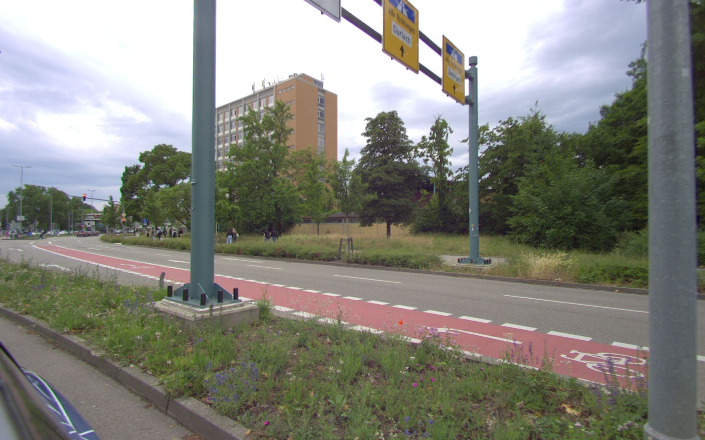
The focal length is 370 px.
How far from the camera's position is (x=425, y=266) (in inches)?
560

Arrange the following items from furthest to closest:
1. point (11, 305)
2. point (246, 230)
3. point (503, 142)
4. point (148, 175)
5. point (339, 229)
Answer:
point (148, 175)
point (246, 230)
point (339, 229)
point (503, 142)
point (11, 305)

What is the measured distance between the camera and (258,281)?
1154cm

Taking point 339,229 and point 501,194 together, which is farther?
point 339,229

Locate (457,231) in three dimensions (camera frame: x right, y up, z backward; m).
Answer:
(10.27, -1.13, -34.10)

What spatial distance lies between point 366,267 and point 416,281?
4644 mm

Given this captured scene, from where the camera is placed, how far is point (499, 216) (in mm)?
26775

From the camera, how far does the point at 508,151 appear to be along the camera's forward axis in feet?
93.4

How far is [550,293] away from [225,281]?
928cm

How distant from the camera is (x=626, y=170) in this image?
22.9m

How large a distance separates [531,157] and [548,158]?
4.09m

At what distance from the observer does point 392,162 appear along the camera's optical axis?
31347 millimetres

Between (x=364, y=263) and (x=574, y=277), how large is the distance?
8183 millimetres

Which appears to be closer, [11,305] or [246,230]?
[11,305]

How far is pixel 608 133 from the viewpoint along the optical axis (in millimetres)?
27053

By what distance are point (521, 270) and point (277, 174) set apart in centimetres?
3352

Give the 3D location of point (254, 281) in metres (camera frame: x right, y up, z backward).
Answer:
(-2.91, -1.92, -11.47)

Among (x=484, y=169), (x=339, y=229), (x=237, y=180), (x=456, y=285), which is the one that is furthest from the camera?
(x=339, y=229)

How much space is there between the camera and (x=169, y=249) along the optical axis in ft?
106

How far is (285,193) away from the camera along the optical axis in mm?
37677

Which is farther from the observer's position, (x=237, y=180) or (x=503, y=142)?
(x=237, y=180)

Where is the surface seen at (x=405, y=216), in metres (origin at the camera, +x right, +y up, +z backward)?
(4.86, 0.16, -30.28)

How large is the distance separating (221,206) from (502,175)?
68.6 feet
